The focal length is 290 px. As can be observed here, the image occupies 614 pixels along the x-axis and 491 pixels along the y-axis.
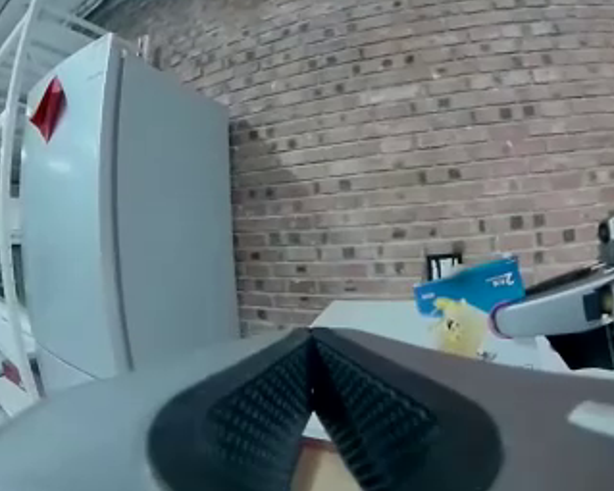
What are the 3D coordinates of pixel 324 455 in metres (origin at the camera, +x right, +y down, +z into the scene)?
(0.037, 0.461, 0.585)

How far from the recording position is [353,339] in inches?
4.12

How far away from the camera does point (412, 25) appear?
2.620 feet

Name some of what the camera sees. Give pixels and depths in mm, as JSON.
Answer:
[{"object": "box", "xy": [470, 285], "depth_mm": 218}]

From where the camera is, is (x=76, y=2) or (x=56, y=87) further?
(x=76, y=2)

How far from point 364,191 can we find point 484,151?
0.413m

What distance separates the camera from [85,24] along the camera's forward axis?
0.820m

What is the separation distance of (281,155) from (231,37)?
2.041ft

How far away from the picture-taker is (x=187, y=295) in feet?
2.753

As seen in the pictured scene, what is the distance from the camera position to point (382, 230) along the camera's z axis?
0.948 metres

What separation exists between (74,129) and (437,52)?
1125 millimetres

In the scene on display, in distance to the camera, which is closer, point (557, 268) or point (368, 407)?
point (368, 407)

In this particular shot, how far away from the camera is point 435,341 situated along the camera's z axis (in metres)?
0.231

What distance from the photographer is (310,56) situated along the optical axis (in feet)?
3.087

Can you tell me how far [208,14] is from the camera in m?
1.070

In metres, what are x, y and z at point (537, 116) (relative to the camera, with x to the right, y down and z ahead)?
(0.749, -0.381, 0.718)

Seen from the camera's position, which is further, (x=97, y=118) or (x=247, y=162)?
(x=247, y=162)

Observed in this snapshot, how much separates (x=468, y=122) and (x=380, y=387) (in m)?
0.978
